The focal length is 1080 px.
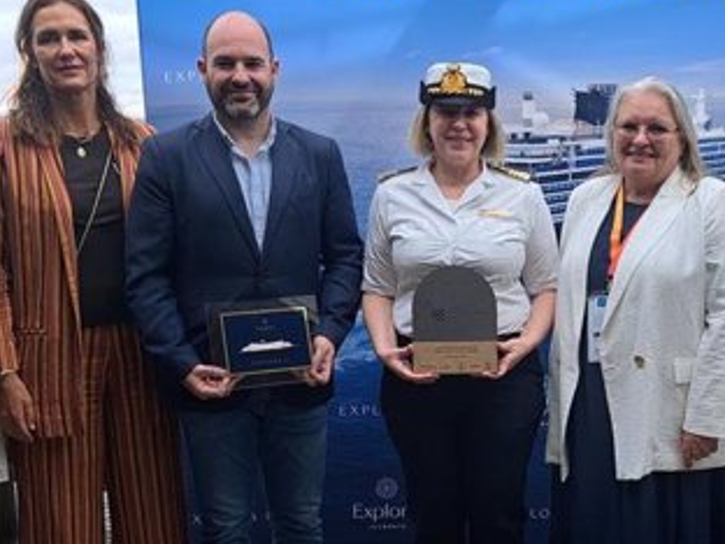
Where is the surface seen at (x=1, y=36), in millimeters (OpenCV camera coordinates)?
(-2312, -1520, 7671)

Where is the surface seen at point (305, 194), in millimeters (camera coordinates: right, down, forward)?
(-132, -188, 2737)

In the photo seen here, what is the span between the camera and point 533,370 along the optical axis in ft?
8.67

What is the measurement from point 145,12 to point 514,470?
1728 millimetres

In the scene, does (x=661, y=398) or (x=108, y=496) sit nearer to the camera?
(x=661, y=398)

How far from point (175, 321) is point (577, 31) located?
1.46 metres

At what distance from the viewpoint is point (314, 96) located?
3.35 metres

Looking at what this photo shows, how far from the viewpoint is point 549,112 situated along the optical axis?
128 inches

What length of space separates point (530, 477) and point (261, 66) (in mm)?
1597

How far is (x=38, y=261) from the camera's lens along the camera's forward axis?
2722 mm

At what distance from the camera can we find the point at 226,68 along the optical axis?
267cm

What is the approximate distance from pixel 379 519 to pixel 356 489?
0.12m

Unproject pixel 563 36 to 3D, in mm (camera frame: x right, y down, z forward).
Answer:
(595, -695, 3203)

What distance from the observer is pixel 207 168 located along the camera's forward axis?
2.66 meters

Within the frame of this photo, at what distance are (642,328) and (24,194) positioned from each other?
148 centimetres

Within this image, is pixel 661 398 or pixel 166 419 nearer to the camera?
pixel 661 398

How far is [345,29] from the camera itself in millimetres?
3298

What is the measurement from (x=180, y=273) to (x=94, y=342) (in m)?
0.28

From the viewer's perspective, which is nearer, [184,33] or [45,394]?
[45,394]

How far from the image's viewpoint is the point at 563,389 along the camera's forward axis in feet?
8.43

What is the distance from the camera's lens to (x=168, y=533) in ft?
9.58
